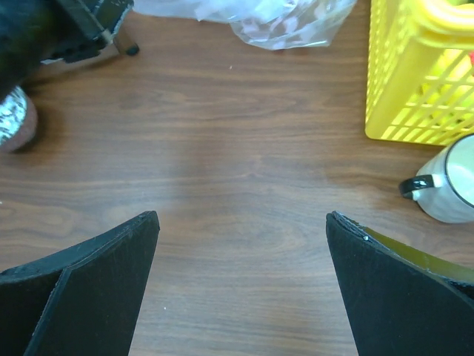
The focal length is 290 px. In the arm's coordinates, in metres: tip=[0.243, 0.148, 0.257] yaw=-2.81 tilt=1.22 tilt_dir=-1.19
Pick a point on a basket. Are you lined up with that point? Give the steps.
Basket: pixel (420, 83)
Spot straight below the gripper: (268, 258)
Offset right in the picture ~ 0.144 m
Offset up in the picture ~ 0.129 m
Picture right, in the arm's axes = (cos(yaw), sin(yaw)) = (cos(-2.81), sin(-2.81)) = (-0.946, -0.326)
Picture up, in the arm's axes = (-sin(yaw), cos(yaw)) = (0.326, -0.946)
Move = offset right * picture right + offset up * picture up = 0.144 * (-0.946, -0.326) + 0.129 * (0.326, -0.946) = (-0.094, -0.169) m
New position = tip + move = (0.243, 0.148) + (-0.094, -0.169) = (0.149, -0.021) m
Distance to move = sqrt((-0.094)**2 + (-0.169)**2) = 0.193 m
Lined up (within 0.02 m)? 0.193 >= 0.02, so no
